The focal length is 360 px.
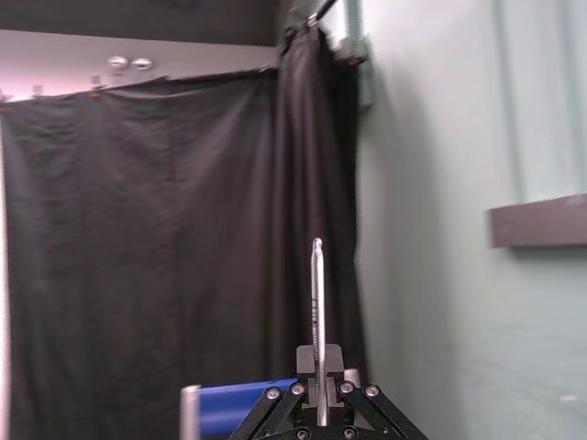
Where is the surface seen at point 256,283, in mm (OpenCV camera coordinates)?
(-143, 203, 1268)

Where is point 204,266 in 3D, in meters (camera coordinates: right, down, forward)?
(-0.337, 0.147, 1.308)

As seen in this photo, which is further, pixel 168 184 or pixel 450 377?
pixel 168 184

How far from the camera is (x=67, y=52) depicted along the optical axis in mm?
1550

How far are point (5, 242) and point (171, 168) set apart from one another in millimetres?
703

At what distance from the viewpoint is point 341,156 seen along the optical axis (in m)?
1.187

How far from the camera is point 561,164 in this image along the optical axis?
2.179 feet

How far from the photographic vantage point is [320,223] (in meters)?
1.017

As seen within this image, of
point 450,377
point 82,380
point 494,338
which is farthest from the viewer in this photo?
point 82,380

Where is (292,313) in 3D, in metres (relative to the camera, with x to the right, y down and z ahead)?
(-0.016, 0.278, 1.152)

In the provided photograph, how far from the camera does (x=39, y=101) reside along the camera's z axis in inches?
56.61

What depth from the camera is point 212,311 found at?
4.224ft

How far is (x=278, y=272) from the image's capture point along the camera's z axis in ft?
3.833

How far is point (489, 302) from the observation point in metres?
0.852

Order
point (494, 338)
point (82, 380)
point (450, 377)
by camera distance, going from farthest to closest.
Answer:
point (82, 380) > point (450, 377) > point (494, 338)

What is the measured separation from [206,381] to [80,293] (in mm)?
578

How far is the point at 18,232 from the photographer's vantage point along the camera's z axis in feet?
4.529

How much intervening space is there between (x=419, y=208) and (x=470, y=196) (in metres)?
0.220

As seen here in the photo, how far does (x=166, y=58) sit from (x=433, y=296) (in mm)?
1460

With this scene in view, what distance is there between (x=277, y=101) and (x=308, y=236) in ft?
1.897

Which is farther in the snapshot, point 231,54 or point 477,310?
point 231,54

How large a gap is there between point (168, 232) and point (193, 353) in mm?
445
